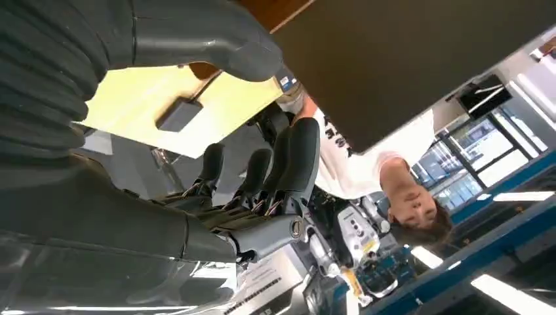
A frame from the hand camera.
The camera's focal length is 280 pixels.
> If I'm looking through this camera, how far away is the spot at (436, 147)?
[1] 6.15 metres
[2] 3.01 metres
[1]
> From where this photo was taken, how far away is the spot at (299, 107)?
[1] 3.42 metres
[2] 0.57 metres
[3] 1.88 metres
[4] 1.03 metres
[4]
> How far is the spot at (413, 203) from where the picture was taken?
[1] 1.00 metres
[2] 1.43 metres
[1]
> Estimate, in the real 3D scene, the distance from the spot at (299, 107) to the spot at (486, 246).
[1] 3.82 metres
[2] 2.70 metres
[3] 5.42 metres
[1]
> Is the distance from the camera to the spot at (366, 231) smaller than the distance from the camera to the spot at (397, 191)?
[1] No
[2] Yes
[1]
